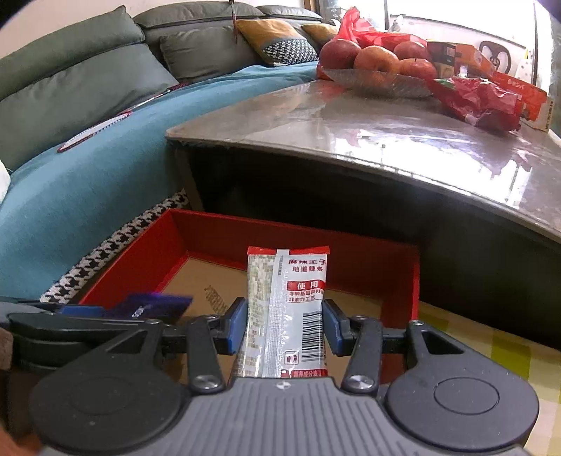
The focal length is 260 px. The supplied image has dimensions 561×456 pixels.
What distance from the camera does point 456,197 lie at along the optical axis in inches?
5.56

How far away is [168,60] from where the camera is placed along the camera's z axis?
0.827 metres

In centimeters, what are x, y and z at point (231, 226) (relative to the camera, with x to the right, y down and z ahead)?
(-5.3, -1.9, 27.1)

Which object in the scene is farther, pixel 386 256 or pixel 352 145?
pixel 386 256

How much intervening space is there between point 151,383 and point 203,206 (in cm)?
34.3

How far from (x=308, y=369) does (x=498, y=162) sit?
0.785 ft

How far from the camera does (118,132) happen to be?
0.336 meters

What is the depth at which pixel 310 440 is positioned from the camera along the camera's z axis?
0.039 meters

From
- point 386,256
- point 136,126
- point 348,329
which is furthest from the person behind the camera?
point 136,126

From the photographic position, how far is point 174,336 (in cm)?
8.4

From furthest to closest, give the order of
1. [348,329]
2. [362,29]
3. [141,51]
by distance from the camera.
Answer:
[141,51]
[362,29]
[348,329]

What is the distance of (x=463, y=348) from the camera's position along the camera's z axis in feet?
0.206

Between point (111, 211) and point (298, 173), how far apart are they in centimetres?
21.7

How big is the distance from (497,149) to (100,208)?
17.76 inches

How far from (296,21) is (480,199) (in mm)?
1886

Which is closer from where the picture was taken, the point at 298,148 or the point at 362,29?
the point at 298,148

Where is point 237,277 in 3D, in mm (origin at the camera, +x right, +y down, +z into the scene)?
(-51, 37, 292)

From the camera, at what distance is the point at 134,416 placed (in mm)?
39

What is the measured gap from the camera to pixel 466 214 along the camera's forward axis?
15.0 centimetres

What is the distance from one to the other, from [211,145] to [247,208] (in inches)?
3.97

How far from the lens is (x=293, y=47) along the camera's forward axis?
0.980 m

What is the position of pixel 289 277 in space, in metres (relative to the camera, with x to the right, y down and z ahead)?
(0.004, 0.018, 0.139)

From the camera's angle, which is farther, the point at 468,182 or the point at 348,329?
the point at 468,182
